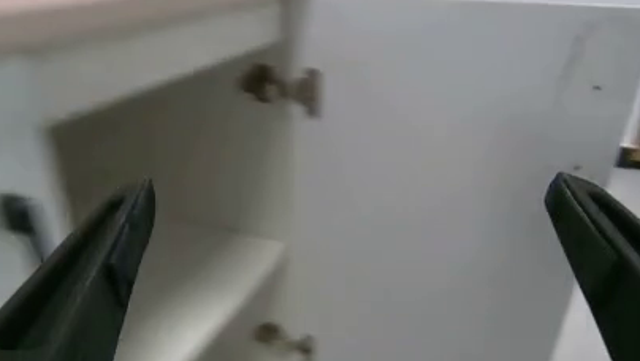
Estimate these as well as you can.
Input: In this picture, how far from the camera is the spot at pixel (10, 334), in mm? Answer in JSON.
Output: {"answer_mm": 83}
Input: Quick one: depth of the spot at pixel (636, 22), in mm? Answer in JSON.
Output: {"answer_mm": 493}
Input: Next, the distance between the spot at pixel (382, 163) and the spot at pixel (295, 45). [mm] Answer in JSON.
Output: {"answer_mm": 173}
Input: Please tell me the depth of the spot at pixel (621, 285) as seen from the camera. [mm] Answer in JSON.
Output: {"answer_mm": 98}
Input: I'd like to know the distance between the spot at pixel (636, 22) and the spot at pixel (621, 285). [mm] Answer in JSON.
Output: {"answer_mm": 488}
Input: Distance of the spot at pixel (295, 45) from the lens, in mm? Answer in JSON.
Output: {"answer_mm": 619}
